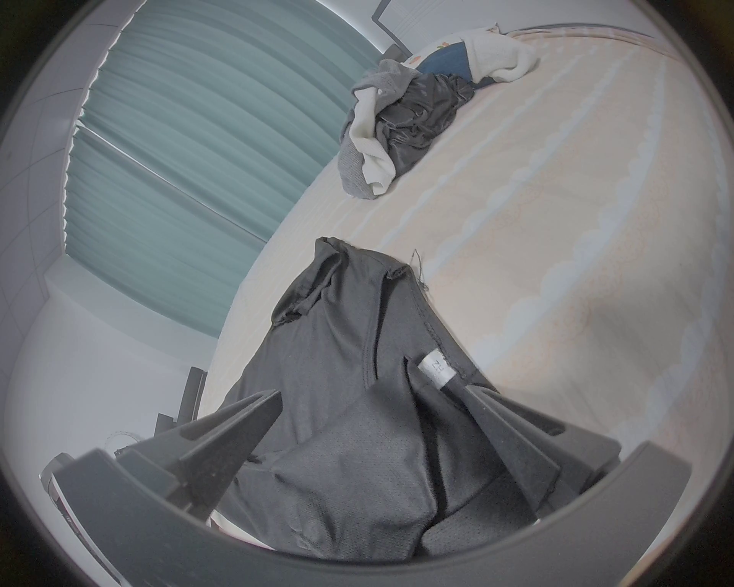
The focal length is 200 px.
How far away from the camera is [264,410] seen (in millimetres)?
74

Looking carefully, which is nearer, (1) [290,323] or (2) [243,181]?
(1) [290,323]

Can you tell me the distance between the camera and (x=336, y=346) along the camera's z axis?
0.18 meters

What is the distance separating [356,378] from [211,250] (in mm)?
1966

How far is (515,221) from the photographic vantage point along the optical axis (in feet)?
0.36

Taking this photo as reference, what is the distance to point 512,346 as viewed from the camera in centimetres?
8.6

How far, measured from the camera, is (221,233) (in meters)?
1.41

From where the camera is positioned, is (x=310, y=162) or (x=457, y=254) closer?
(x=457, y=254)

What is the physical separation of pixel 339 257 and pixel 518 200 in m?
0.18

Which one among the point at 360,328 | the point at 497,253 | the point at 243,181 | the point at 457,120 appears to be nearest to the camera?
the point at 497,253

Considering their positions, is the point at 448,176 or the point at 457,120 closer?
the point at 448,176

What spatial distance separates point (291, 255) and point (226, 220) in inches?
54.24

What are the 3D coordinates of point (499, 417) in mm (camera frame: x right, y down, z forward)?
(49, 45, 57)

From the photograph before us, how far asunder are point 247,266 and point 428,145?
1.89 m

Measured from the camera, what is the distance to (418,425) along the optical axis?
89 mm

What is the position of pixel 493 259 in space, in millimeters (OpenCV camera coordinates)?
(82, -22, 115)

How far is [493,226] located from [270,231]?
174.4 cm

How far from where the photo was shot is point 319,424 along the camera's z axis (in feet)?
0.51

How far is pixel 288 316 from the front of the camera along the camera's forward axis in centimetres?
27.2

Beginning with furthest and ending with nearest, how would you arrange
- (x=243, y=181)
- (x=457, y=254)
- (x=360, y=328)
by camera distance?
(x=243, y=181), (x=360, y=328), (x=457, y=254)

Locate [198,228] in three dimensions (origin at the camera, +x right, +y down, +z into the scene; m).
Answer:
(-1.421, -0.552, 1.320)

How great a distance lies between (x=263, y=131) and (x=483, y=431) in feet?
5.63

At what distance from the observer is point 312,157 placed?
49.44 inches
